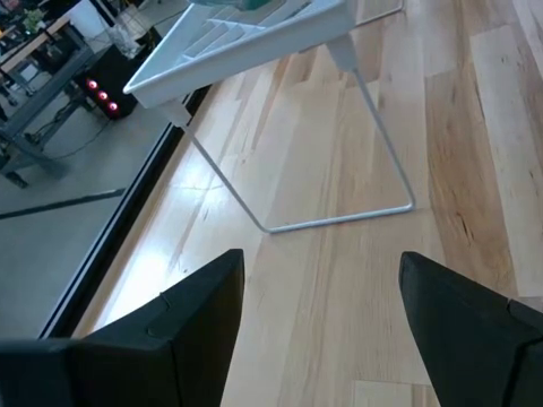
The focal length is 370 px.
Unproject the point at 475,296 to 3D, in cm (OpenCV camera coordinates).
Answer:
(4.3, 2.0, 7.4)

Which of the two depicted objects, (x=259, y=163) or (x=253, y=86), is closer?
(x=259, y=163)

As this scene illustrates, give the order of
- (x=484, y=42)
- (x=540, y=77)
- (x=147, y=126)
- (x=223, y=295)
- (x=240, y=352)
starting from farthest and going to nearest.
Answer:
(x=147, y=126) → (x=484, y=42) → (x=540, y=77) → (x=240, y=352) → (x=223, y=295)

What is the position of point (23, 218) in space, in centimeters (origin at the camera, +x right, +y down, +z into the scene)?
(-172.3, 10.7, 264.8)

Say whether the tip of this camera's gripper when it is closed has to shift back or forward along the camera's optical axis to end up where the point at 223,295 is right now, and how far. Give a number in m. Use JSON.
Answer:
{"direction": "back", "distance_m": 0.027}

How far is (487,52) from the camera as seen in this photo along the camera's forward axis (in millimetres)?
324

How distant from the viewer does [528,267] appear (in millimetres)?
194

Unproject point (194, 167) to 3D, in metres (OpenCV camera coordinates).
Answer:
(-0.093, -0.043, 0.452)

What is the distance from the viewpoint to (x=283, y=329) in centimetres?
24.8

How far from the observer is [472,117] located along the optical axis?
0.285 m

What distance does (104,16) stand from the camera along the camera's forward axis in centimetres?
341.3

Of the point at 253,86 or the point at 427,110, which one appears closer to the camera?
the point at 427,110

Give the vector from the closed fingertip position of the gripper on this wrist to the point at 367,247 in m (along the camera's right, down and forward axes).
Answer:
(0.051, 0.011, 0.149)

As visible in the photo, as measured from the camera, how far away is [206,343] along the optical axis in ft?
0.236

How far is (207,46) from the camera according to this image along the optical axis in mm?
222

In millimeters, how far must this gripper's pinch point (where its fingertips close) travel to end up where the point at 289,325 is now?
154

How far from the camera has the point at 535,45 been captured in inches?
11.78

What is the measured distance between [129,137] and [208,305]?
295.5 centimetres

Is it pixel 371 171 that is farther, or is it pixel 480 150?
pixel 371 171

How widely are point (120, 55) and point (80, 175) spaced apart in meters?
1.208

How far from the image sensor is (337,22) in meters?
0.167

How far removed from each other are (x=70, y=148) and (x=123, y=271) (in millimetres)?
3233

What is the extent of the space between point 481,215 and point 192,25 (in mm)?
230

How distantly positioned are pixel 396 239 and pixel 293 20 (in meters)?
0.156

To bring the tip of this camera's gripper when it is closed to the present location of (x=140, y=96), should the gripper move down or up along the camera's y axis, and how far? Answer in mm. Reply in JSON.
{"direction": "up", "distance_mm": 82}

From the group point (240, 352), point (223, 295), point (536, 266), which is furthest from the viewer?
point (240, 352)

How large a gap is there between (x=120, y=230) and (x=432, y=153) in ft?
1.089
